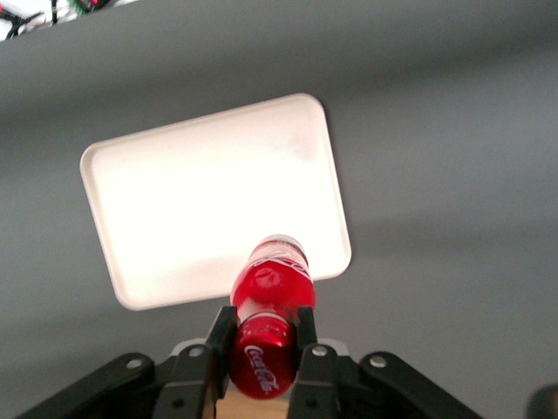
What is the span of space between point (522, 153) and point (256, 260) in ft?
1.45

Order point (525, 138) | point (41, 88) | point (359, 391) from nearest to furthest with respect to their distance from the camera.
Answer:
point (359, 391)
point (525, 138)
point (41, 88)

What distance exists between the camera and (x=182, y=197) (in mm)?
510

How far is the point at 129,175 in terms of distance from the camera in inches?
20.16

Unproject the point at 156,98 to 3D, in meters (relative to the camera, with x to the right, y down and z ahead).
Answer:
(-0.186, -0.164, 0.492)

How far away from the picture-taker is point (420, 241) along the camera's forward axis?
48.9 centimetres

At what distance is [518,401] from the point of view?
51.1 centimetres

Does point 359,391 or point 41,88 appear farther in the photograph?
point 41,88

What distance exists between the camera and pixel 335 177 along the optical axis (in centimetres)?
48.4

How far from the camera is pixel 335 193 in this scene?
1.598 ft

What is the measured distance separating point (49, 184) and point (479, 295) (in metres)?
0.68

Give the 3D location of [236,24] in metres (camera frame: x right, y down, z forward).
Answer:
(-0.065, -0.259, 0.468)

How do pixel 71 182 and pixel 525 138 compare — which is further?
pixel 71 182

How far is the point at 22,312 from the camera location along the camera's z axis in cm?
56.2

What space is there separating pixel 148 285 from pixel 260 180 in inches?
9.76

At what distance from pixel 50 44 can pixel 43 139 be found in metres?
0.14

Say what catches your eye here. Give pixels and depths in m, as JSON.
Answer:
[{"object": "bottle", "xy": [268, 327], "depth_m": 0.130}, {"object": "tray", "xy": [174, 201], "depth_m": 0.511}]

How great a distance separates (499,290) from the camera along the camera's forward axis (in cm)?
48.9
